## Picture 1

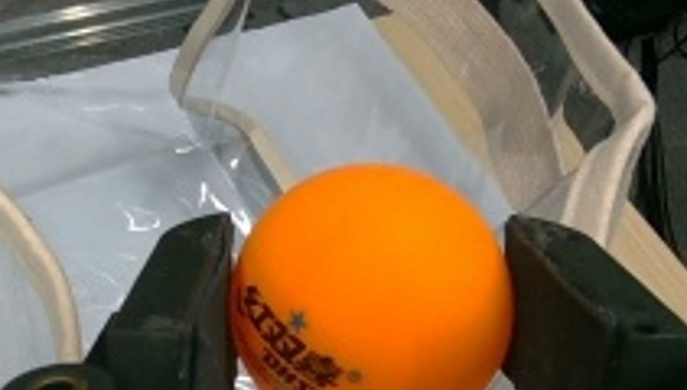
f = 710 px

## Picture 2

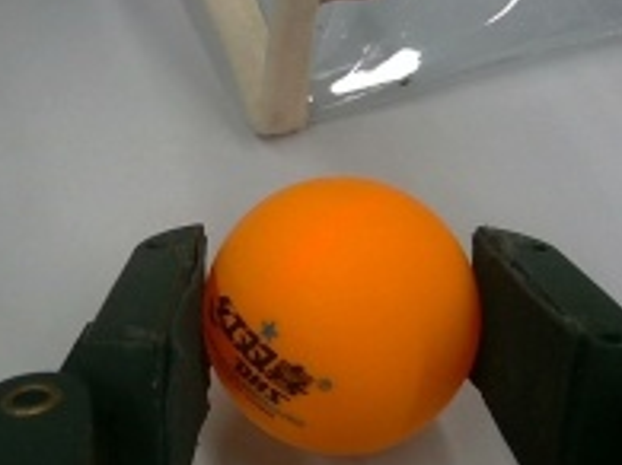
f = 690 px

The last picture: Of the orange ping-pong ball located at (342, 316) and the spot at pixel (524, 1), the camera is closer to the orange ping-pong ball located at (342, 316).
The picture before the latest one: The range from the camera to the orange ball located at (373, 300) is 7.3cm.
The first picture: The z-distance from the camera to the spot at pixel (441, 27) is 27.4cm.
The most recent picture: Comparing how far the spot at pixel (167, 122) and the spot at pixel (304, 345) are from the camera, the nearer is the spot at pixel (304, 345).
